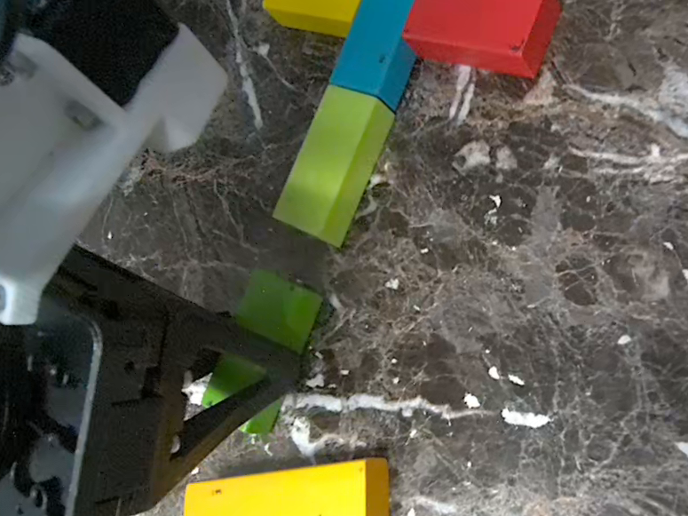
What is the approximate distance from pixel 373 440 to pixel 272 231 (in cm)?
11.1

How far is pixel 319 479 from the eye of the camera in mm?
230

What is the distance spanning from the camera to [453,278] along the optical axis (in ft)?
0.774

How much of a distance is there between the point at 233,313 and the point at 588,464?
18.2cm

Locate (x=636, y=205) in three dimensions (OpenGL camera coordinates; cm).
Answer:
(10.2, 1.8, -19.6)

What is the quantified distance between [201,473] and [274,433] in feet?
0.143

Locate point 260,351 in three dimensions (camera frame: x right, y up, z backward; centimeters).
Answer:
(-2.8, -3.3, -23.9)

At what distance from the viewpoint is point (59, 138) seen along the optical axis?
7.68 inches

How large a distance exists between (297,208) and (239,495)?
0.112 metres

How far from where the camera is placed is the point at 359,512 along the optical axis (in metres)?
0.215

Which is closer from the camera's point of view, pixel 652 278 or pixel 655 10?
pixel 652 278

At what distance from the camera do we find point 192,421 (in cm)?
23.3

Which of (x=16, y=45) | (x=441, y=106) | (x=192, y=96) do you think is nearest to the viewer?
(x=16, y=45)

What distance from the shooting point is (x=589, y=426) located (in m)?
0.185

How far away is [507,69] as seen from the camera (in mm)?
242

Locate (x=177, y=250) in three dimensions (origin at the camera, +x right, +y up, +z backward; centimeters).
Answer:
(-7.7, 0.1, -34.2)

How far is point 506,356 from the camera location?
21.2 cm

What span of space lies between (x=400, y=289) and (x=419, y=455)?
0.064 meters

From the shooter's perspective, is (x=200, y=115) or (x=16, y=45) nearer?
(x=16, y=45)

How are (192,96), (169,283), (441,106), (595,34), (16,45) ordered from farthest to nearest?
(169,283), (441,106), (595,34), (192,96), (16,45)

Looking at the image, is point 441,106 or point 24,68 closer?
point 24,68

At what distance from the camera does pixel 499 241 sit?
227 mm

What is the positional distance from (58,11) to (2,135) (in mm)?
33
